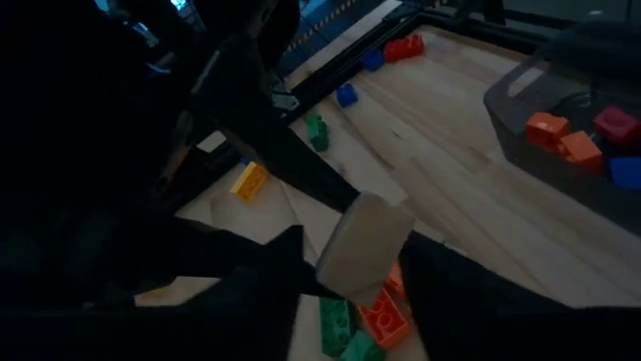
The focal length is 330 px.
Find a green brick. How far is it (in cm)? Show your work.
Location: (337, 312)
Edges: (322, 327), (355, 327)
Size in the image = 355 − 322 = 33 px
Actual size ≈ 3.4 cm
Depth = focal length × actual size ÷ size in the image = 330 × 3.4 ÷ 33 = 34.0 cm
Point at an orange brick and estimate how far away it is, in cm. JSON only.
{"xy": [546, 126], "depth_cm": 31.9}
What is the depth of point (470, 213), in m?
0.345
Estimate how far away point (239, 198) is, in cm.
56.3
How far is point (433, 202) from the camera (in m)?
0.375
